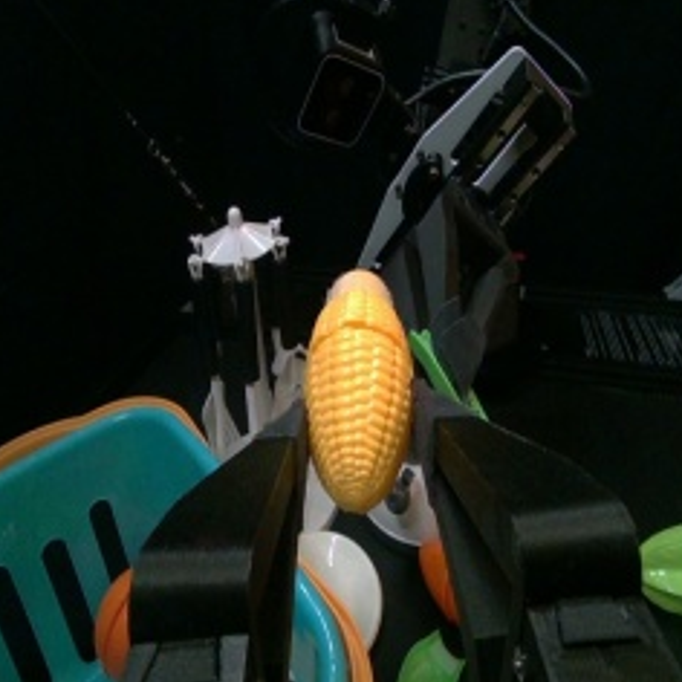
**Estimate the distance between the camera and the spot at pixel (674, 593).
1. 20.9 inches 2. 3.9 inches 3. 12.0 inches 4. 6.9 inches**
3.

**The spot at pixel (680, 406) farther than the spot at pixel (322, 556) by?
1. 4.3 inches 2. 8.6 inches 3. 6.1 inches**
1.

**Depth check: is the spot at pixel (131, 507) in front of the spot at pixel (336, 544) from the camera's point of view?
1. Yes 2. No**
1.

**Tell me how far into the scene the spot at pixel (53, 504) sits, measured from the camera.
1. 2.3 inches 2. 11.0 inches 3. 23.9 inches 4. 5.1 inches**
2.

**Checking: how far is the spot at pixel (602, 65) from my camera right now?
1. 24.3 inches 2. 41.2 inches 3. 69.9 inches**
1.

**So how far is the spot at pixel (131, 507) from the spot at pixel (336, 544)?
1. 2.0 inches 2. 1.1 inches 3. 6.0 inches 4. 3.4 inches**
3.

